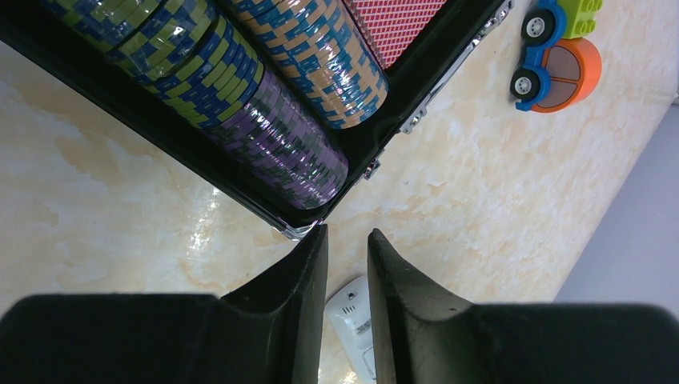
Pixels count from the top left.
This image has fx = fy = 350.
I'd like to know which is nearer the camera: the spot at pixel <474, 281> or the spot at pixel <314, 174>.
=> spot at pixel <314, 174>
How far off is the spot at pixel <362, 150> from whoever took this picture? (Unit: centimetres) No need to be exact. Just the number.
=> 19
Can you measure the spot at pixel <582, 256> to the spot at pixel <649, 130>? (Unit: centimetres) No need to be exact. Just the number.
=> 30
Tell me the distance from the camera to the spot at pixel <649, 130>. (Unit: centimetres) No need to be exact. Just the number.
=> 70
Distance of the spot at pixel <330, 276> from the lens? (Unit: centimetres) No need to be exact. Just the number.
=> 27
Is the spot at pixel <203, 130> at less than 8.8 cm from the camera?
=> No
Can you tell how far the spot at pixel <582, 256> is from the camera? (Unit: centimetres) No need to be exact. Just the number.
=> 79
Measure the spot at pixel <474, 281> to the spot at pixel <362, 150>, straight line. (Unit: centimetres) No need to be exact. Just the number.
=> 34
